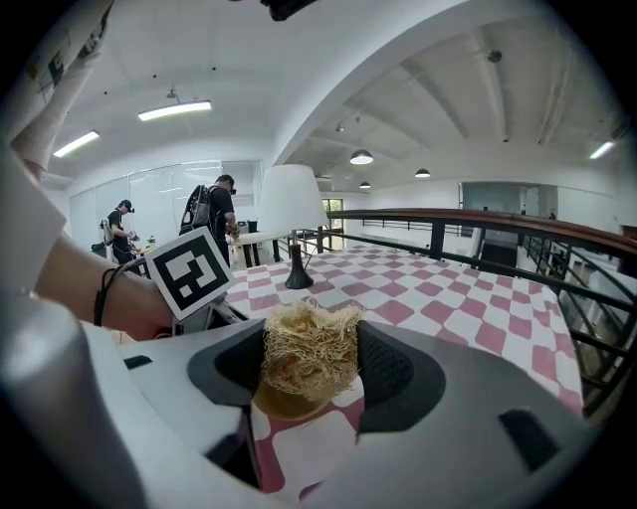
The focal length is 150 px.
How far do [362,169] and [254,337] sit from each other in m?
6.840

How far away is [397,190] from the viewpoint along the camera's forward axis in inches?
224.21

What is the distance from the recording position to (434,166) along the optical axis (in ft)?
13.243

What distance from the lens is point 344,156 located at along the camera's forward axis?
4.836 m

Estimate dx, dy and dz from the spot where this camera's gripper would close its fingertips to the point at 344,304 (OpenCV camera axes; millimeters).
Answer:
(82, 89, 261)

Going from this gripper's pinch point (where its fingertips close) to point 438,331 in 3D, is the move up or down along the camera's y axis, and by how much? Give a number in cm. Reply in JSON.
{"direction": "down", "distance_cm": 11.2}

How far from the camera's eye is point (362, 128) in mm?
3226

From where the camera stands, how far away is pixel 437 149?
3.700 metres

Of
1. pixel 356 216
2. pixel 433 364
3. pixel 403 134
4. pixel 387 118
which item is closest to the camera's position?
pixel 433 364

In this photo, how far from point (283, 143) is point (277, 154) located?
15.35 inches

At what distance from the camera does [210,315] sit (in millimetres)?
120

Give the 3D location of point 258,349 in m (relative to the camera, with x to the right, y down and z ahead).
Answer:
(-0.032, 0.057, 0.073)

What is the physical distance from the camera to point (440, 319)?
259mm

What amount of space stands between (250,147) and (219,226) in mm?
2471

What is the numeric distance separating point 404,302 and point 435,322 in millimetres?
95

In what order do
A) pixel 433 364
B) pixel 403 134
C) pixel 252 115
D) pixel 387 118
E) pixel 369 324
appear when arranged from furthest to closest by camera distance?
1. pixel 403 134
2. pixel 387 118
3. pixel 252 115
4. pixel 369 324
5. pixel 433 364

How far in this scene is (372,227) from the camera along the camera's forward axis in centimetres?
716.3

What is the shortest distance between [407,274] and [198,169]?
13.044ft

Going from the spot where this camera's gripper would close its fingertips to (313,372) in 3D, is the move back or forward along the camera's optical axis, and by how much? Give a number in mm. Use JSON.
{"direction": "back", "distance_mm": 32}

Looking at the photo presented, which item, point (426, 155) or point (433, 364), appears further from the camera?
point (426, 155)

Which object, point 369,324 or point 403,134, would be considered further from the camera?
point 403,134

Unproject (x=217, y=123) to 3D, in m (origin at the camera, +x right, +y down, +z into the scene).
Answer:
(-2.043, -2.626, 2.244)

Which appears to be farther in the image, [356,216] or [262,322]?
[356,216]

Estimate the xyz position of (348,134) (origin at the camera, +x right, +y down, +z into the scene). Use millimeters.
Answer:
(915, -3149, 3488)

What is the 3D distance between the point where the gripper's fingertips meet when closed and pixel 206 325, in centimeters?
9.8

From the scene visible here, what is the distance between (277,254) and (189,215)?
1185 mm

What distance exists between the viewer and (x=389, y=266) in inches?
22.86
